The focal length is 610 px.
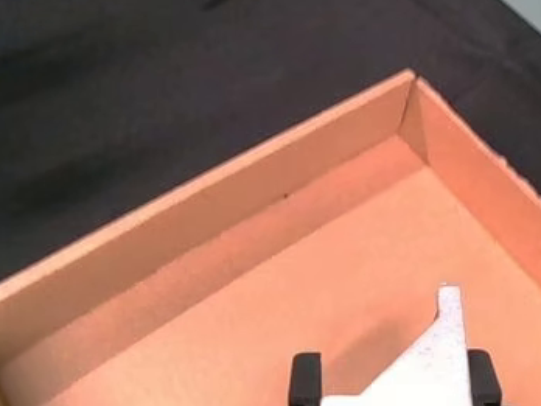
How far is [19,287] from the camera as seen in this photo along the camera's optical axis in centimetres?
21.1

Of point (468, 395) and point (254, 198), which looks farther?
point (254, 198)

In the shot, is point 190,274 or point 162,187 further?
point 162,187

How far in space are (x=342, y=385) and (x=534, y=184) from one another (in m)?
0.14

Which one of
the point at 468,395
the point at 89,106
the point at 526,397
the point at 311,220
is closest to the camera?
the point at 468,395

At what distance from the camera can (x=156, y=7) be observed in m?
0.33

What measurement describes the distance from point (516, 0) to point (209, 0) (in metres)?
0.48

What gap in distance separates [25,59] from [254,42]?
111mm

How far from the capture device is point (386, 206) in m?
0.27

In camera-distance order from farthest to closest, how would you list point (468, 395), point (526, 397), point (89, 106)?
1. point (89, 106)
2. point (526, 397)
3. point (468, 395)

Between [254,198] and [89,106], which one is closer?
[254,198]

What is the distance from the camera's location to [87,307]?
244 millimetres

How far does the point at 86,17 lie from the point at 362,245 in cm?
18.6

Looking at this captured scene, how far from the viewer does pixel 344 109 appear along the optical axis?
0.824 ft

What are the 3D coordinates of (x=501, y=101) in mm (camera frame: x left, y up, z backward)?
(-121, 53, -306)

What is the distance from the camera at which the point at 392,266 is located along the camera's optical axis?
26.0cm

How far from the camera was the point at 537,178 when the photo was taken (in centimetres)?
28.5

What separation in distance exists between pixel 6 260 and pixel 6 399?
5.5 centimetres

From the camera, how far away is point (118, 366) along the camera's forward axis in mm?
238

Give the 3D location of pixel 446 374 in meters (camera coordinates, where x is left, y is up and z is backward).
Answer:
(-0.043, -0.041, -0.146)

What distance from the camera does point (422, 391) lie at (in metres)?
0.14

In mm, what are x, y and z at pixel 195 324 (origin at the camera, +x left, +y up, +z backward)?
(28, -47, -246)

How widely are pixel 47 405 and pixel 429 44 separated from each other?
24.7 centimetres
